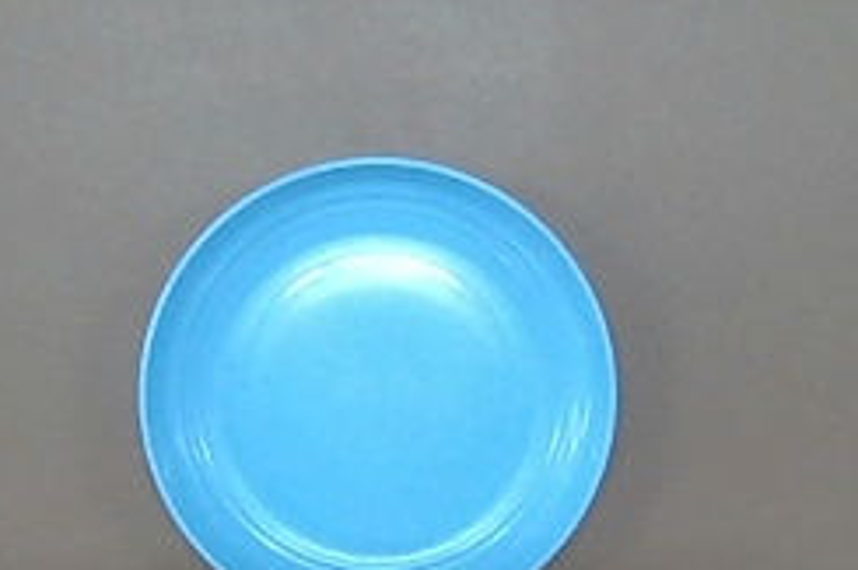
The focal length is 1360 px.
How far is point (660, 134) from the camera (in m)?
0.572
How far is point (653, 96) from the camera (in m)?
0.570
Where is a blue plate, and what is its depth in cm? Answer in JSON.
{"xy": [379, 375], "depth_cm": 57.9}
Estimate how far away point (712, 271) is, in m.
0.579
